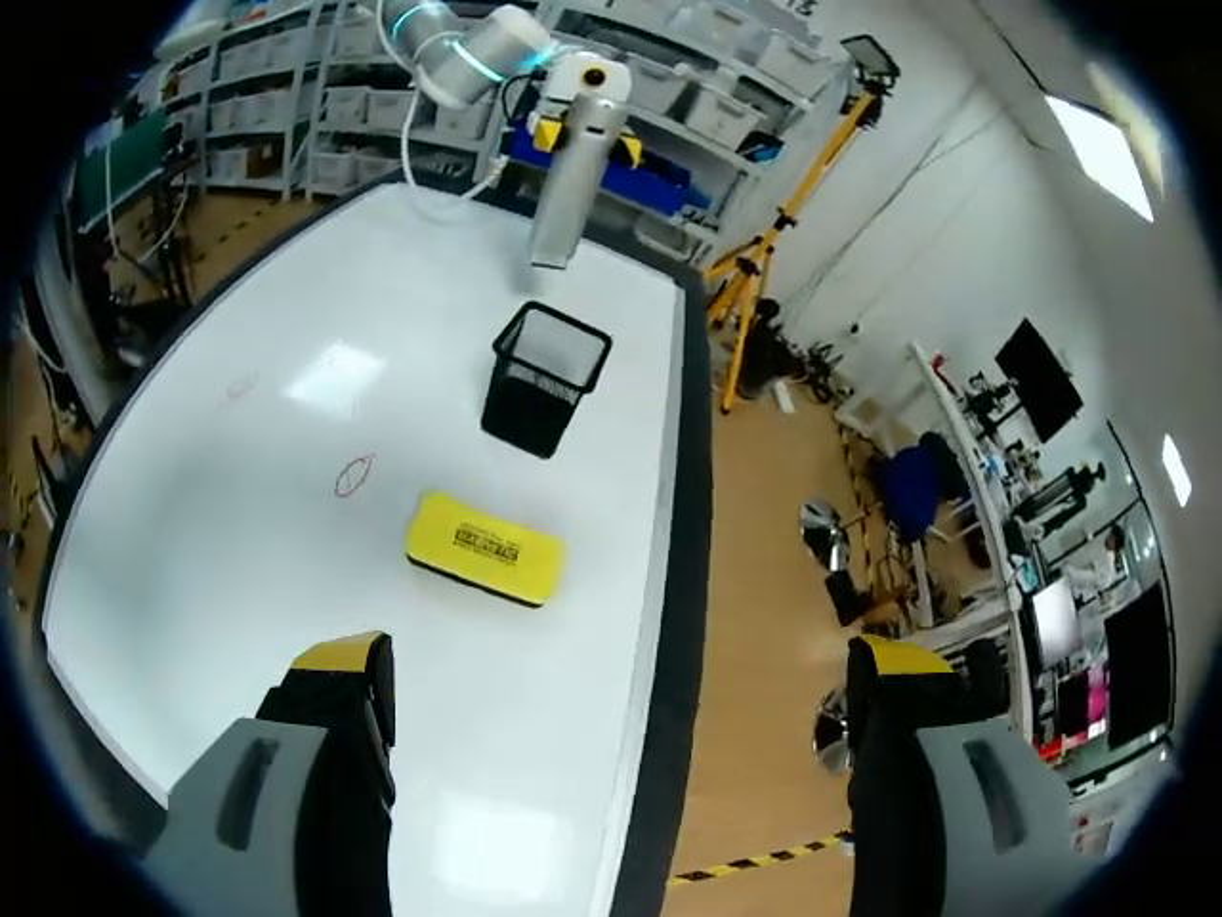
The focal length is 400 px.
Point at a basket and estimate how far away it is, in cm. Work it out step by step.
Location: (548, 354)
Endpoints: (509, 441), (566, 316)
Size in the image = √((566 - 509)² + (441 - 316)²) = 137 px
Actual size ≈ 11.5 cm
Depth = focal length × actual size / size in the image = 400 × 11.5 / 137 = 33.6 cm
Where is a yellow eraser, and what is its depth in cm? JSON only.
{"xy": [468, 545], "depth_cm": 25.8}
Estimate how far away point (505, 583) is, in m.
0.255
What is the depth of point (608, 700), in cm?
26.3
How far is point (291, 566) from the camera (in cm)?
21.1
